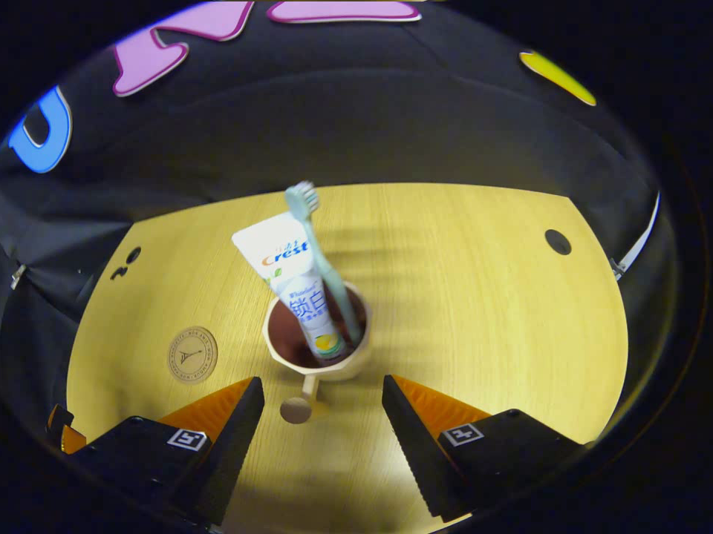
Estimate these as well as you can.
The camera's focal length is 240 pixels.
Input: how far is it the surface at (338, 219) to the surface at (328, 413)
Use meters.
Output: 0.286m.
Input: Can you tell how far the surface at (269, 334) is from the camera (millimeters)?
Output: 153mm.
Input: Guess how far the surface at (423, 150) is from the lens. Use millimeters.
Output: 293mm.
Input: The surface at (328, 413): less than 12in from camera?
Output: Yes.
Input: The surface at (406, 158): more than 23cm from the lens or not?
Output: Yes.
